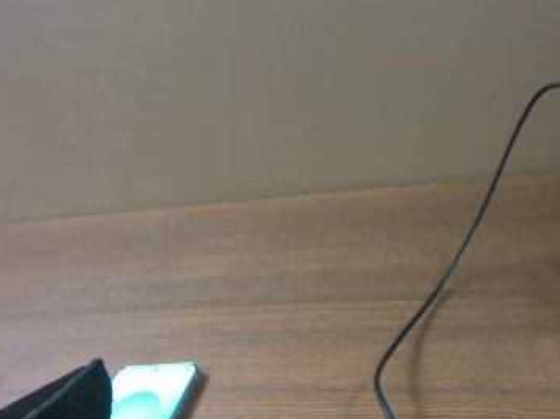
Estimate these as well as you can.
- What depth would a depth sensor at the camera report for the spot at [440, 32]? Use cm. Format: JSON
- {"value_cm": 52.7}
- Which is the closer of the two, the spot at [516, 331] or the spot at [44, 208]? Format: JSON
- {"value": "spot at [516, 331]"}
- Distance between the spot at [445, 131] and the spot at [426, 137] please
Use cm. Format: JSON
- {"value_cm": 2.3}
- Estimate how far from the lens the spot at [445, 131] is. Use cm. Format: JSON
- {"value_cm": 57.4}
